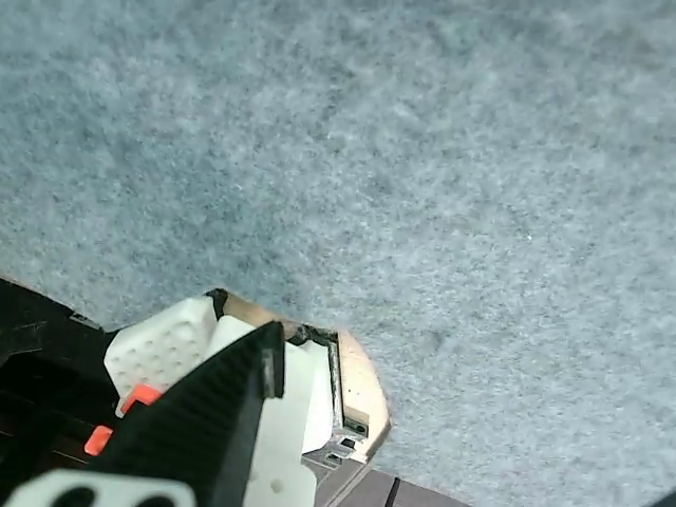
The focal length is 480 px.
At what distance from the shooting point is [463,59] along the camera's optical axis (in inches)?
5.64

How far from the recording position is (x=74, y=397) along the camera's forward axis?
250 mm

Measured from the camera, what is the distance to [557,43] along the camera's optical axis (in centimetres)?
13.9

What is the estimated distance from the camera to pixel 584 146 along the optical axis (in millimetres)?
154

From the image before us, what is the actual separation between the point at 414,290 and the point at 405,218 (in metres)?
0.034

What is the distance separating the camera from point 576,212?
0.167 m

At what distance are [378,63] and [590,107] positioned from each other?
6.6 centimetres

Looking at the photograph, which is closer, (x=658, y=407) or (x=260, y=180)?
(x=260, y=180)

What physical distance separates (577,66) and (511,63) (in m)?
0.019

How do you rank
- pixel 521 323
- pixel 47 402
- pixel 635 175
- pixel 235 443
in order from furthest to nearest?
pixel 47 402
pixel 521 323
pixel 635 175
pixel 235 443

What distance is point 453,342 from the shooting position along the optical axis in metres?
0.205

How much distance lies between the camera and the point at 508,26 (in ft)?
0.451

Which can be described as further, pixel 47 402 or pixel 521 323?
pixel 47 402

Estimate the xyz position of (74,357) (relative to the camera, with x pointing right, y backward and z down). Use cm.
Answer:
(-12.4, -23.3, 5.2)

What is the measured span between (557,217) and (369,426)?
0.452ft

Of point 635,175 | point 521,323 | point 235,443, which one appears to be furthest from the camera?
point 521,323

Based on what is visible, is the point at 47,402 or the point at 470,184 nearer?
the point at 470,184

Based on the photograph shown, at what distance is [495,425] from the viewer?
0.753ft

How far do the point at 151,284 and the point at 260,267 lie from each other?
4.9 centimetres

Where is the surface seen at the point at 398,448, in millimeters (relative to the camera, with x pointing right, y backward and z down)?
(35, -246, 102)

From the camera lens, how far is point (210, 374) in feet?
0.354

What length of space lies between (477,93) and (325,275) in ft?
0.284

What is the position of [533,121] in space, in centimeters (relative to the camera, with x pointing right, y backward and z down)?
(6.4, -15.1, -4.0)
